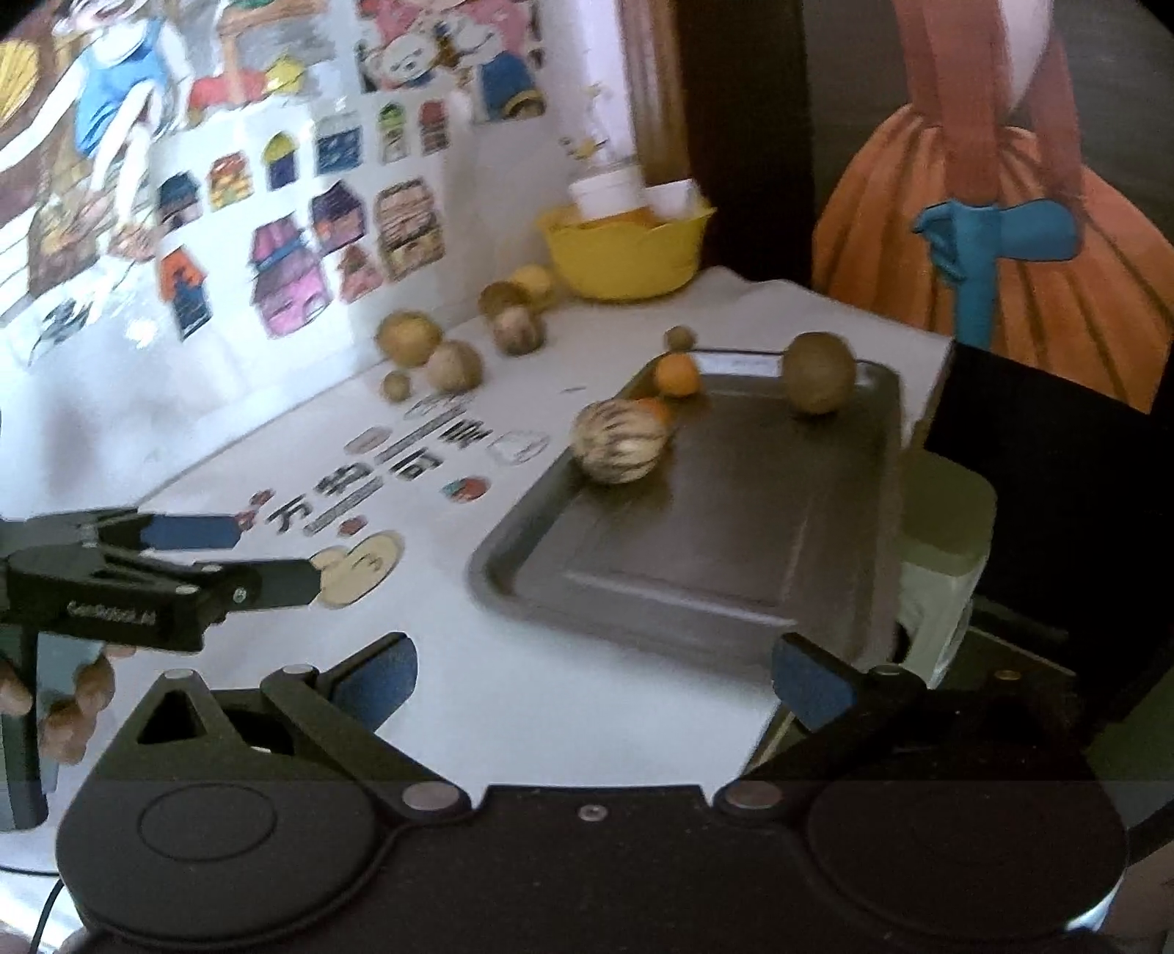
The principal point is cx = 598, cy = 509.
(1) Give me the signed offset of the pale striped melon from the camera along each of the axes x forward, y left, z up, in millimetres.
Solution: 304, -14, 35
